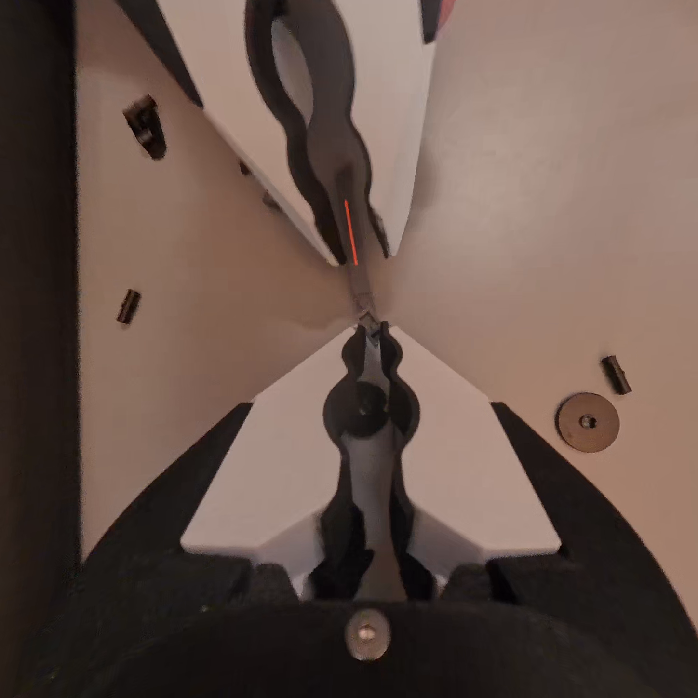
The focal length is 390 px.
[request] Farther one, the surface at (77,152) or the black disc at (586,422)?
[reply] surface at (77,152)
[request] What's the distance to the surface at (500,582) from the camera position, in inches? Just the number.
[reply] 2.2
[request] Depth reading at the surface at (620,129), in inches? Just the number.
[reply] 6.6
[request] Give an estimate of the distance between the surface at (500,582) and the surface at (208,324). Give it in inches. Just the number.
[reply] 6.5
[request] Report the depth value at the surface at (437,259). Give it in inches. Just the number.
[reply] 6.8
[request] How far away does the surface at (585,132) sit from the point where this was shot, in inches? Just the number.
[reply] 6.7
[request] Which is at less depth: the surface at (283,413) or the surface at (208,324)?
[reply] surface at (283,413)
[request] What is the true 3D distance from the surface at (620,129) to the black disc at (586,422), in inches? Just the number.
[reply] 5.1
